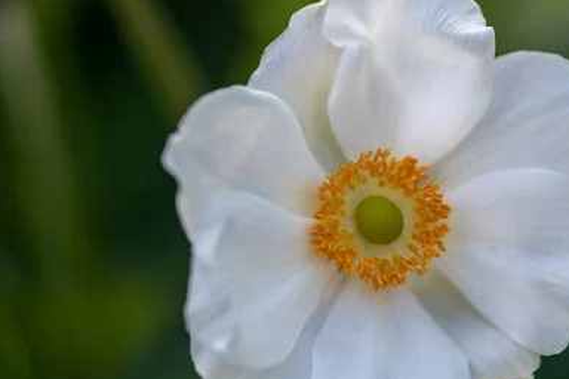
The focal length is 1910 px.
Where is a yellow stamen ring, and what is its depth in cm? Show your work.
Location: (375, 196)
Opposite edges: (319, 206), (446, 233)
Size in the image = √((446 - 319)² + (233 - 206)²) = 130 px
Physical size ≈ 2.0 cm
Distance from the camera = focal length · physical size / size in the image = 1910 · 2.0 / 130 = 29.4 cm
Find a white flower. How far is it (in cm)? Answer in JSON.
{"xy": [390, 219], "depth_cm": 29.3}
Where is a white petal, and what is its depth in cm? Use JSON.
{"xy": [406, 64], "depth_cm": 27.8}
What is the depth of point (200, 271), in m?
0.25
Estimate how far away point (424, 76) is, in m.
0.28
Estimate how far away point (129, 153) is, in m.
0.43
